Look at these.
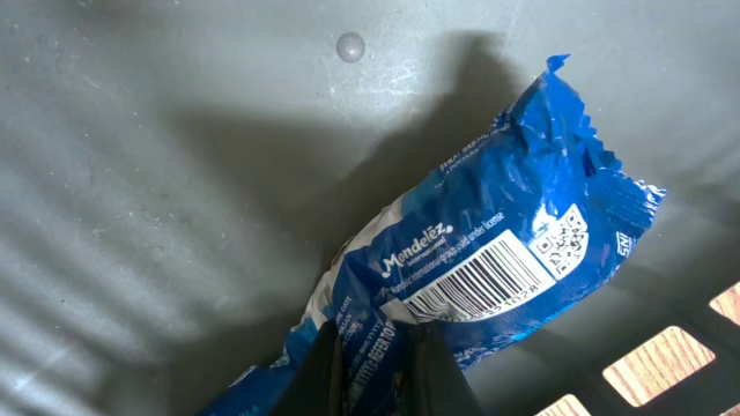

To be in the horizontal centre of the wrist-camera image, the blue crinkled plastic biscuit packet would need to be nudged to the left.
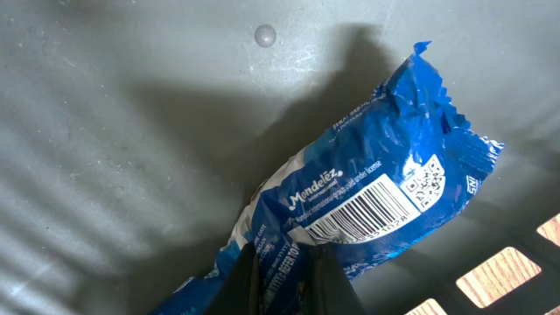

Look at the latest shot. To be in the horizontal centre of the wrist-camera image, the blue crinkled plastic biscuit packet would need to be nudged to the left.
